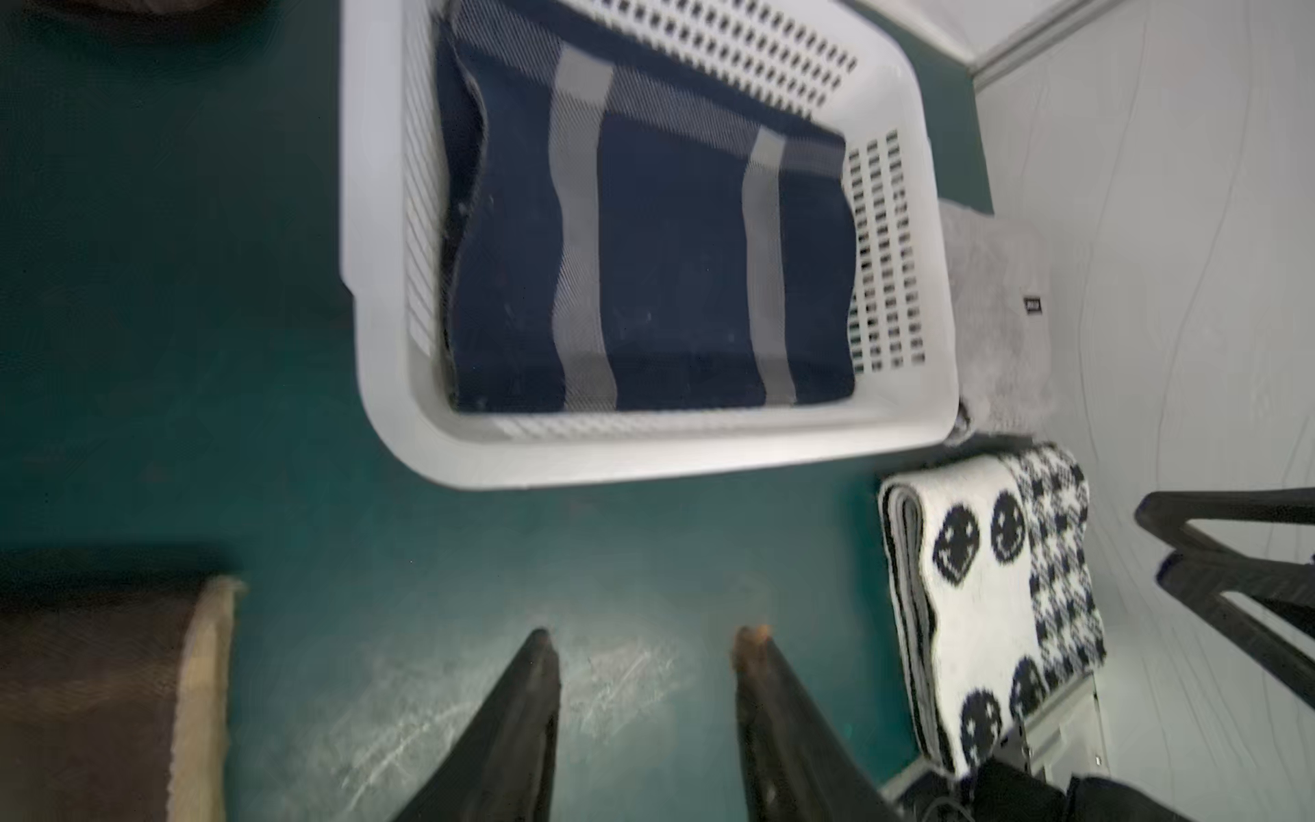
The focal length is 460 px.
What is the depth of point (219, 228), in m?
0.21
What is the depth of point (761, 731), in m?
0.08
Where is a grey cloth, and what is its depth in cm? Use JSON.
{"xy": [997, 261], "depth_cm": 48.4}
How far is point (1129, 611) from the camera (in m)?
0.55
